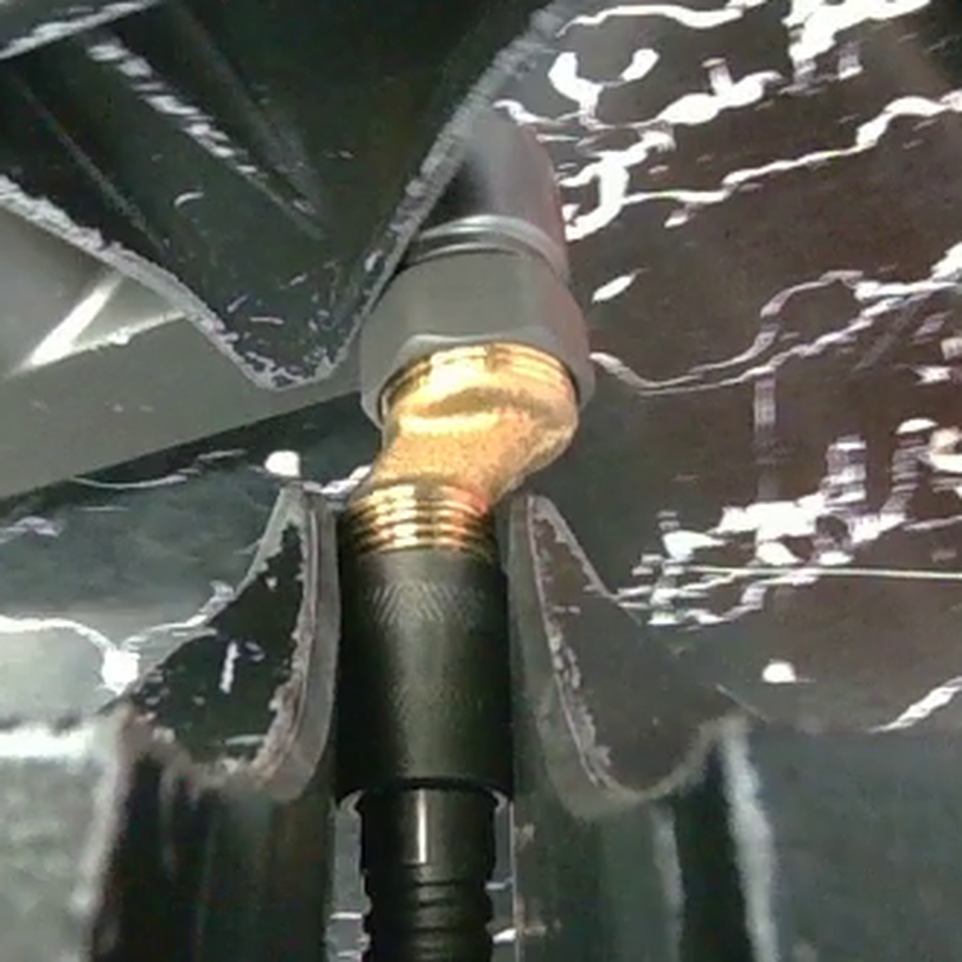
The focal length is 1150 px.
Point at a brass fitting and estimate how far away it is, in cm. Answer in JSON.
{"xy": [479, 415], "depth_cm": 14.0}
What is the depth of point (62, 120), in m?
0.123
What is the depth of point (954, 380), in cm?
29.9
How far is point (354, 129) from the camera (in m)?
0.126
